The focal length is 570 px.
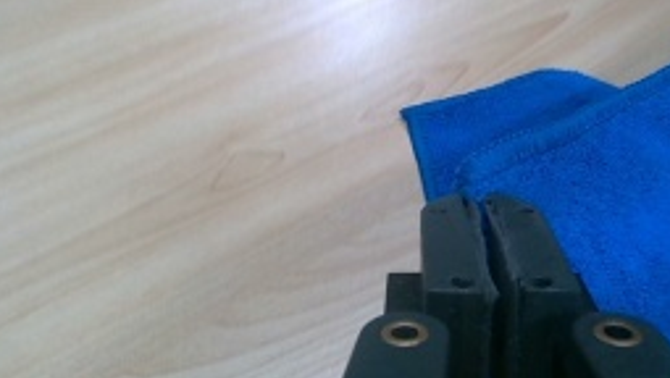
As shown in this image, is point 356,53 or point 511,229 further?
point 356,53

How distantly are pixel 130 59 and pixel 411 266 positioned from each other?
0.163 m

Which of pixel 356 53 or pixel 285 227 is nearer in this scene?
pixel 285 227

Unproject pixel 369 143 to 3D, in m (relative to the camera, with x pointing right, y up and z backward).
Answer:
(0.015, 0.019, -0.242)

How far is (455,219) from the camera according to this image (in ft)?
0.318

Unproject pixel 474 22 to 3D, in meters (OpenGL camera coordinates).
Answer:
(0.072, 0.085, -0.288)

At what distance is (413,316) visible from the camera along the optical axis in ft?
0.238

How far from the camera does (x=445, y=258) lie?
0.274 feet

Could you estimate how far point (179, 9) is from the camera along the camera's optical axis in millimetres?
297

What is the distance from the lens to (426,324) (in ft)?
0.232

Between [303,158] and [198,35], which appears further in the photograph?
[198,35]

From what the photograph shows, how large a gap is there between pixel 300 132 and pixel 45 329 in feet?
0.381

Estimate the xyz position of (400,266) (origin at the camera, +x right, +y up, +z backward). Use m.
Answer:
(0.024, -0.028, -0.207)

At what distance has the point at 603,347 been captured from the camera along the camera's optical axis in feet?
0.205

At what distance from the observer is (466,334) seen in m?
0.076

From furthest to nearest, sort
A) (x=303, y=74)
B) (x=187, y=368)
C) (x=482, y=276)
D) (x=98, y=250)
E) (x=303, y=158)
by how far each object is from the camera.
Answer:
(x=303, y=74) > (x=303, y=158) > (x=98, y=250) > (x=187, y=368) > (x=482, y=276)

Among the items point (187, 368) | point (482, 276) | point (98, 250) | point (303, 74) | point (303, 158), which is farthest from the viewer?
point (303, 74)

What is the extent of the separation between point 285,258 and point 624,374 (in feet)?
0.529

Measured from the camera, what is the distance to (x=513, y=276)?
0.250ft

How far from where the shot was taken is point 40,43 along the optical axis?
283mm

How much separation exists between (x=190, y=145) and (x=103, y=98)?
0.048 meters

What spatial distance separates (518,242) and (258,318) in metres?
0.130

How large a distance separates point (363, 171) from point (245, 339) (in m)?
0.081
